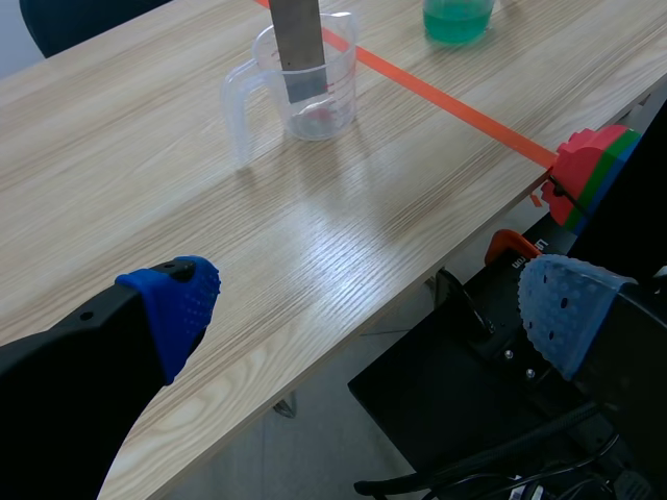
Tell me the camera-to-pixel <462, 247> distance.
Estimated at 32.9cm.
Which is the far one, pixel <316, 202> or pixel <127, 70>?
I'd go with pixel <127, 70>.
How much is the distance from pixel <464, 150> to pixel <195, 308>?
They're about 33.0cm apart.
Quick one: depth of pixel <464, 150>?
Close to 37.5cm.
